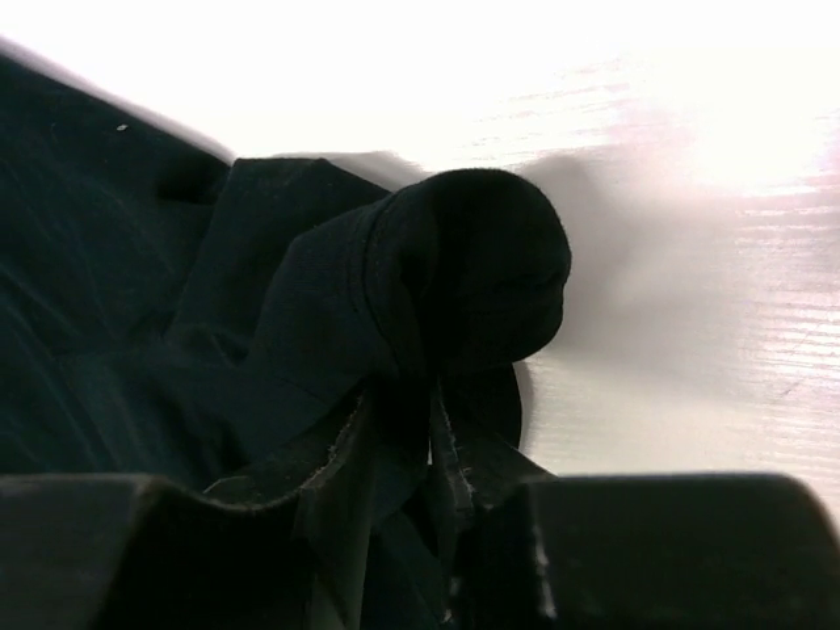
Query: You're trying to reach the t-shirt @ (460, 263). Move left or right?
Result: It's right for the t-shirt @ (460, 263).
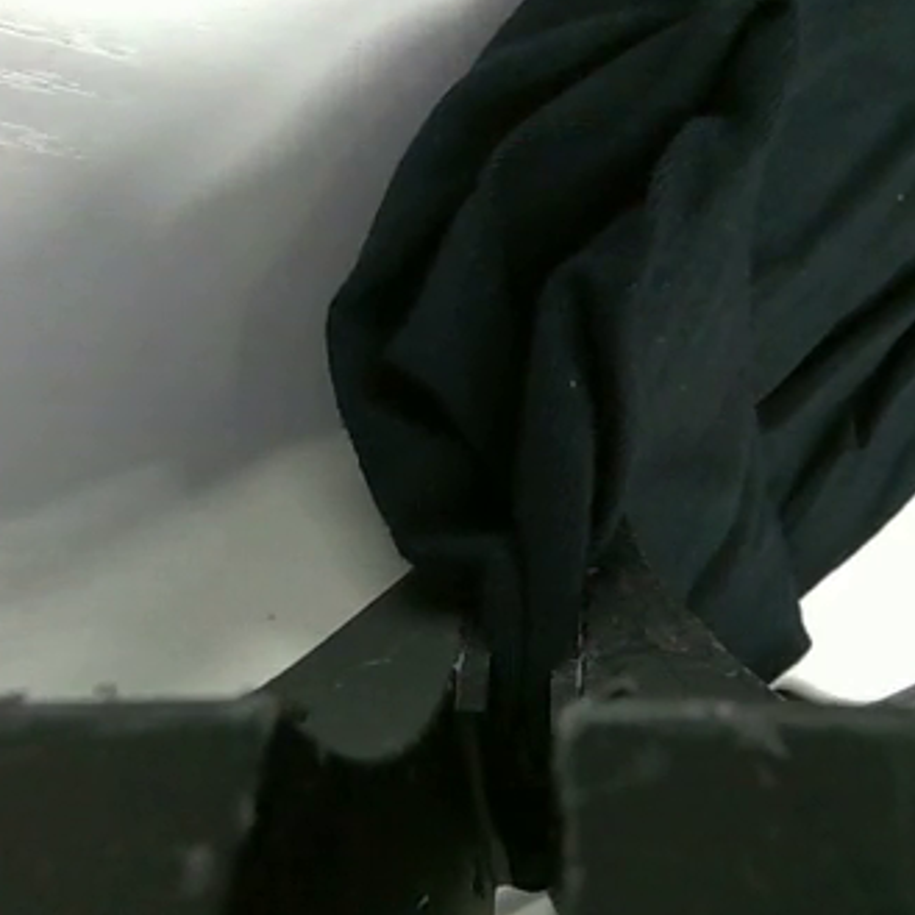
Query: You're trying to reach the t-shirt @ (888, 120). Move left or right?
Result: It's right for the t-shirt @ (888, 120).
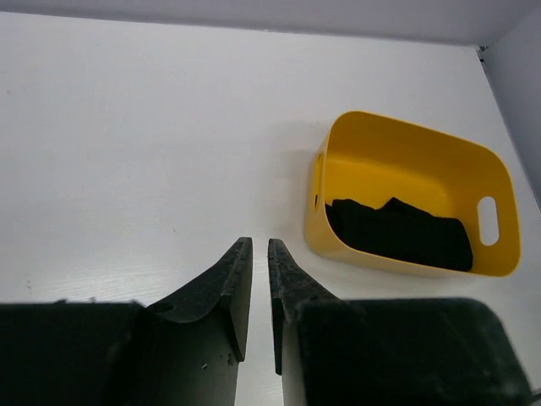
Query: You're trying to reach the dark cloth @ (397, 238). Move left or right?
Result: It's right for the dark cloth @ (397, 238).
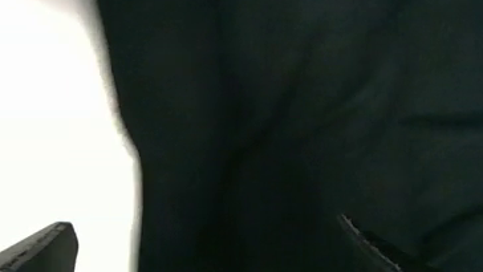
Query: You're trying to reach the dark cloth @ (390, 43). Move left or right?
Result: It's right for the dark cloth @ (390, 43).
